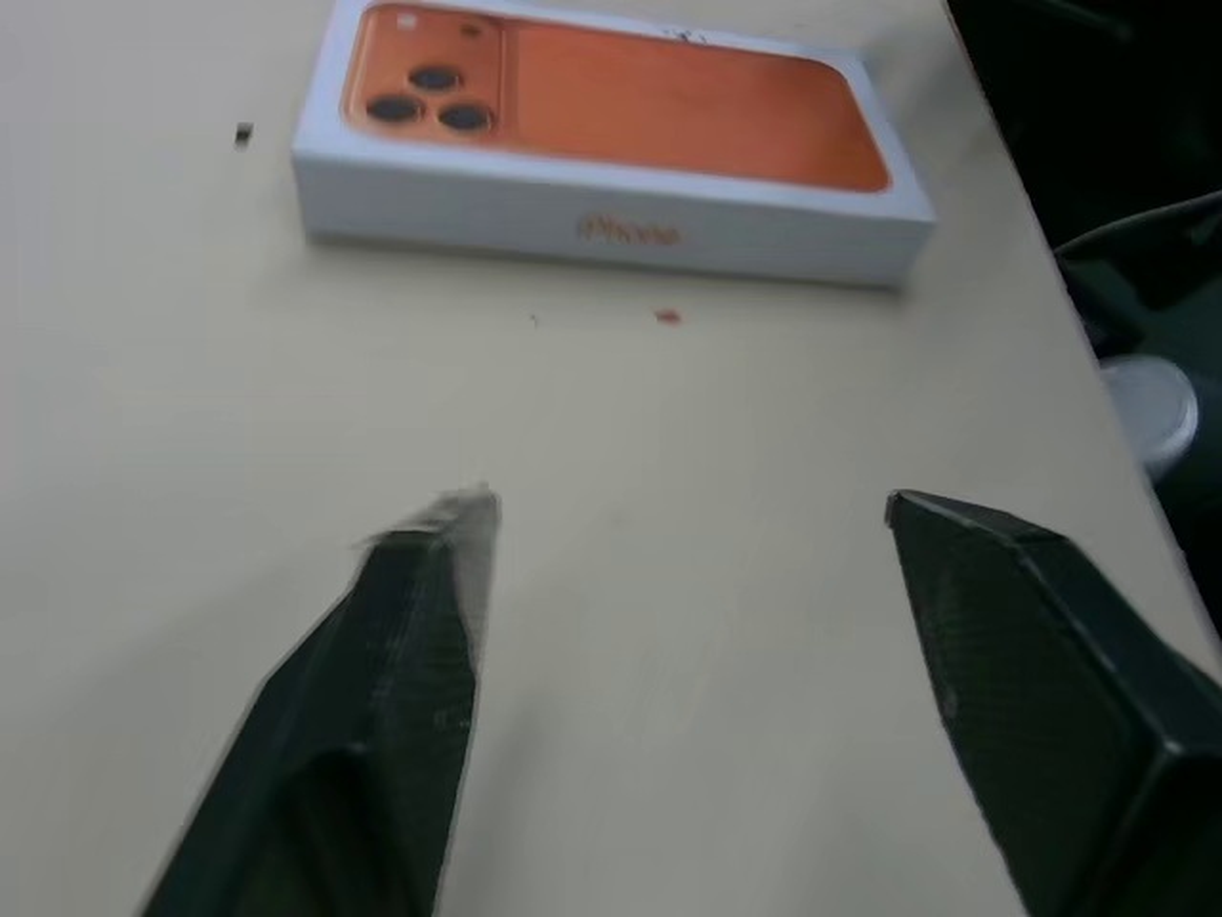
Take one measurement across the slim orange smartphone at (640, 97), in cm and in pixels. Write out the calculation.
Real span ≈ 16.8 cm
Edges: (349, 65), (865, 122)
Span in pixels = √((865 − 349)² + (122 − 65)²) = 519 px
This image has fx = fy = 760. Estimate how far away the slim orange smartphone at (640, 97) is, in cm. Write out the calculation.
Distance from the camera = focal length × real span ÷ span in pixels = 760 × 16.8 ÷ 519 = 24.6 cm
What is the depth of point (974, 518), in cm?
8.3
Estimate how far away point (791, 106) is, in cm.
25.2
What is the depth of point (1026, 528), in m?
0.08
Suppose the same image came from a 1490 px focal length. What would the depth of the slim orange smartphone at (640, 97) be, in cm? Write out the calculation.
Distance from the camera = focal length × real span ÷ span in pixels = 1490 × 16.8 ÷ 519 = 48.2 cm
